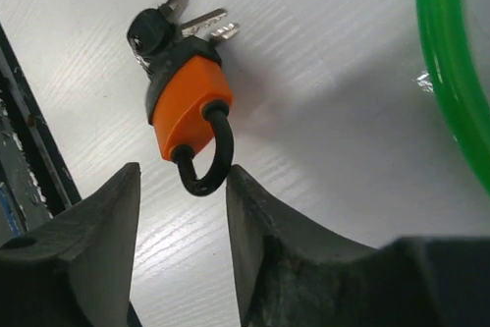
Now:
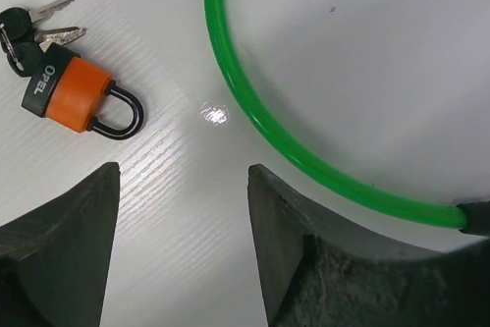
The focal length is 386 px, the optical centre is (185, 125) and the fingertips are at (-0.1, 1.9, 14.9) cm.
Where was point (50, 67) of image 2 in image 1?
[168, 62]
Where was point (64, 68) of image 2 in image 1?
[179, 67]
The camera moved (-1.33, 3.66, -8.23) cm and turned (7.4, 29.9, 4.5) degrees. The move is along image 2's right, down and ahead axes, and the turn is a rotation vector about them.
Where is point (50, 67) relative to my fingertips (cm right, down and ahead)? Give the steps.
Same point in image 1: (168, 62)
Lens distortion: small
Corrected for the turn = (168, 62) rotated by (-7.4, -29.9, -4.5) degrees = (-62, 117)
Parallax in x = -62 - 50 = -112 px
Pixels from centre = -62 - 185 = -247 px
Depth = (focal length · move right - pixels from centre · move ahead) / parallax = (386 · (-1.33) - (-247) · (-8.23)) / (-112) = (-513.38 - 2032.81) / (-112) = -2546.19 / (-112) = 22.7 cm
Right of the camera = (x - centre x) · depth / focal length = (50 - 185) · 22.7 / 386 = -7.9 cm
Down from the camera = (y - centre y) · depth / focal length = (67 - 125) · 22.7 / 386 = -3.4 cm
From the fingertips = (right, down, depth) - fingertips = (-7.9, -3.4, 22.7) - (-0.1, 1.9, 14.9) = (-7.8, -5.3, 7.8) cm
Between the fingers? no
